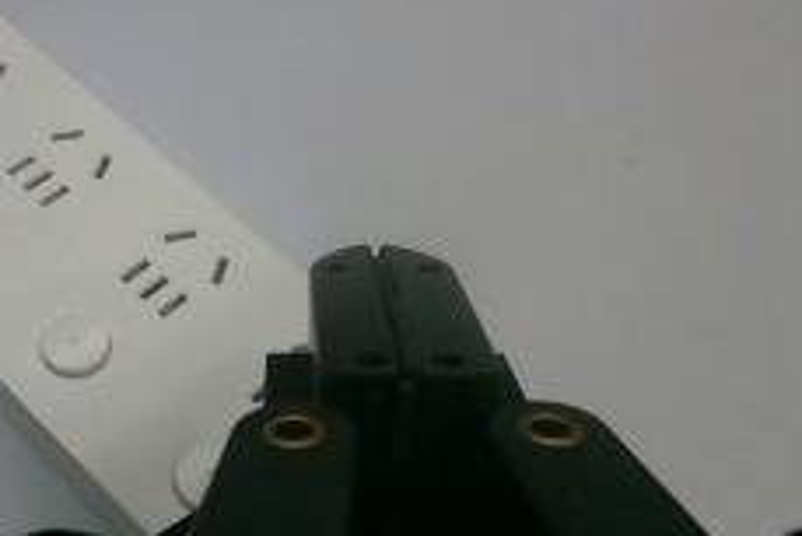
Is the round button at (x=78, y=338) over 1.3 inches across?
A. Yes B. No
B.
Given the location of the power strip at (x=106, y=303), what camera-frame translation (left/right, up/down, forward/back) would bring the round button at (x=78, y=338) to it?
Right: 0.2 inches; up: 0.3 inches; forward: 0.3 inches
